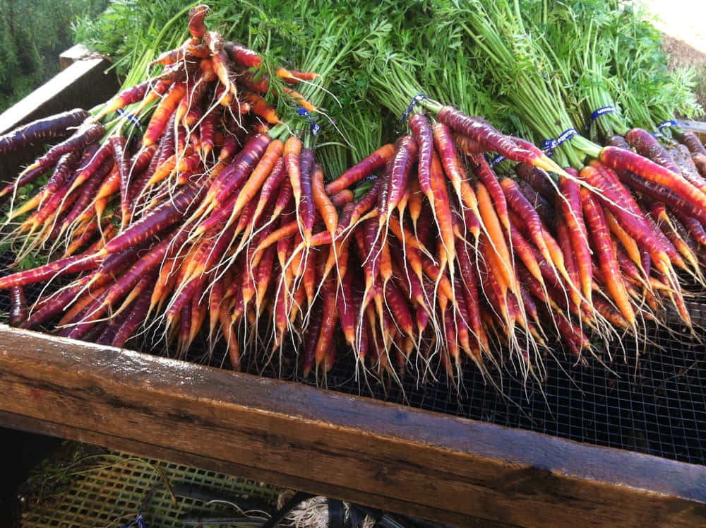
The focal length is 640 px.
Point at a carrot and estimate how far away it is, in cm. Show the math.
Position in the image: (606, 254)
Opposite edges: (583, 188), (631, 325)
Apparent span = sqrt((631 - 583)^2 + (325 - 188)^2) = 145 px
Real span: about 16.0 cm
Distance = focal length * real span / apparent span = 640 * 16.0 / 145 = 70.6 cm
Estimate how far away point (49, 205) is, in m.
0.750
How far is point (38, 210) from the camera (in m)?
0.756
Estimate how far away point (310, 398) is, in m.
0.573
